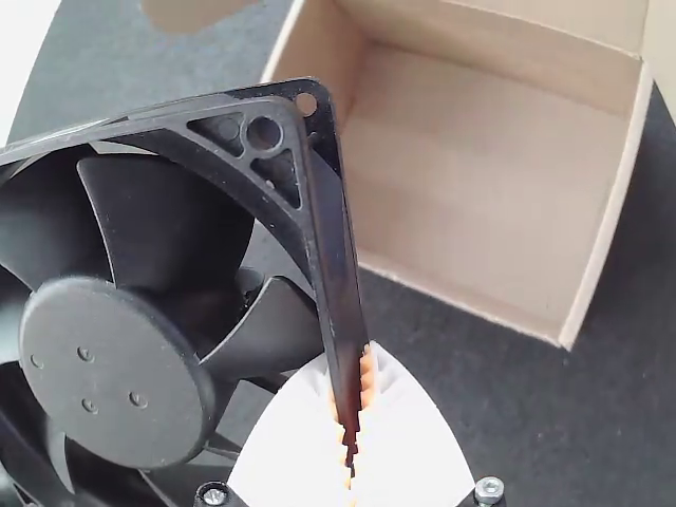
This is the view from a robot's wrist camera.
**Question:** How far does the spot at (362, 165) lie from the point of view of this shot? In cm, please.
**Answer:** It's about 34.0cm away.

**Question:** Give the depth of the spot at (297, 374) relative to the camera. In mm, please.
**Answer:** Estimated at 131mm.

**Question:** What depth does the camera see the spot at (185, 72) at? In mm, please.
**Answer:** 400mm, roughly.

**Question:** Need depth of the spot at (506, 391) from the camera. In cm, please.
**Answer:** Roughly 30.4cm from the viewpoint.

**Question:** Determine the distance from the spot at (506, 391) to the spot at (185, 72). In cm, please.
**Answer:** Around 31.4cm.

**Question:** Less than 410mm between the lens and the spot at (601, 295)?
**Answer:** Yes.

